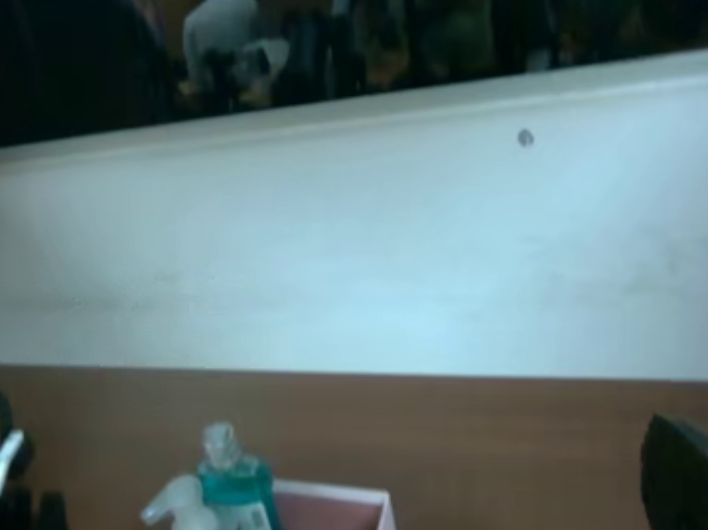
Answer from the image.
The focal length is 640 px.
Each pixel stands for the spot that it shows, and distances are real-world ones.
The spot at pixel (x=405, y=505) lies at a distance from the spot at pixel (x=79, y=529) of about 38 centimeters.
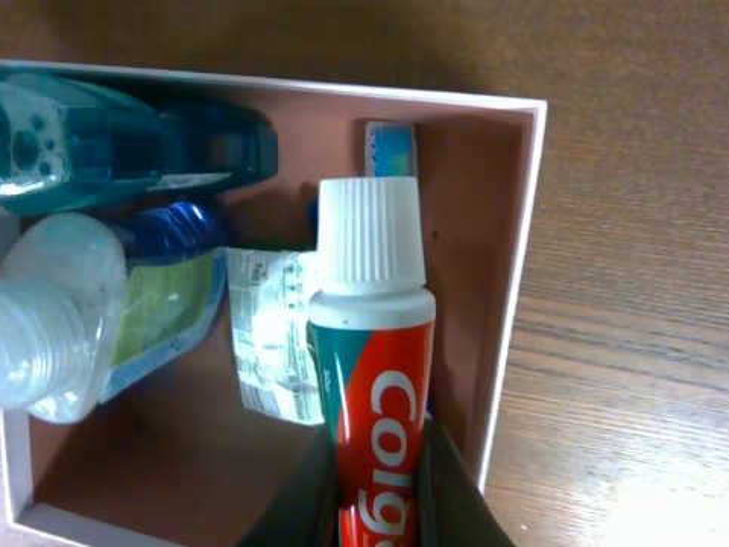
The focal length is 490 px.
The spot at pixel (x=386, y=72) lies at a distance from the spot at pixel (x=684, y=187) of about 14 centimeters.
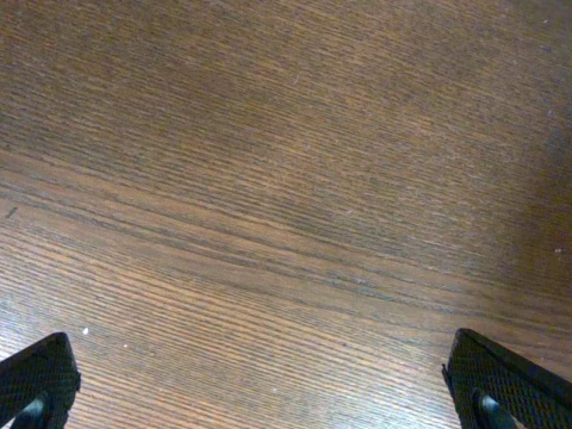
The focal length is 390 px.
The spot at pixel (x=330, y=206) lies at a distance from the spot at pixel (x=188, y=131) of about 7 centimeters.
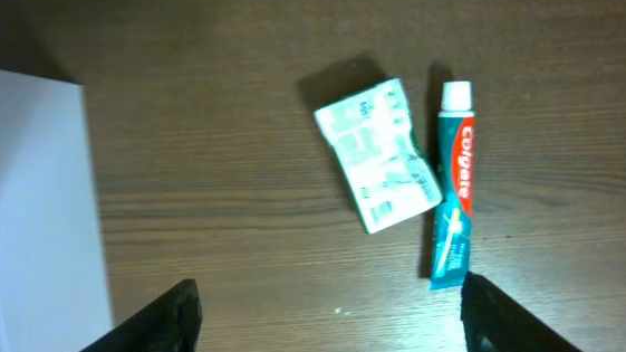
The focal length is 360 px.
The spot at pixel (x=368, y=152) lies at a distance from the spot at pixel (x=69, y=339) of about 21 centimeters.
